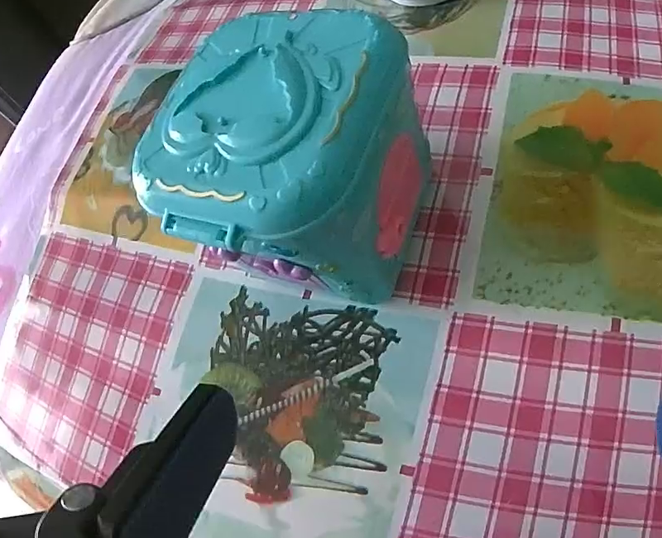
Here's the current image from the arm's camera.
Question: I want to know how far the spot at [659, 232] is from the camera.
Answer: Close to 16.6 cm.

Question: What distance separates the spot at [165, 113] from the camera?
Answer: Its depth is about 15.7 cm.

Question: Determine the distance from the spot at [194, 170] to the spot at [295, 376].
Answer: Straight line: 9.3 cm.

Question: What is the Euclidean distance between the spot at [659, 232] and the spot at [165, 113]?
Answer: My estimate is 18.5 cm.

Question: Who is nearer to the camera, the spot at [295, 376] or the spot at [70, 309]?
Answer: Closer: the spot at [295, 376]

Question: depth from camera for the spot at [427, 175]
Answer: Somewhere near 20.0 cm.

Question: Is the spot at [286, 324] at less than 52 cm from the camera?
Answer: yes

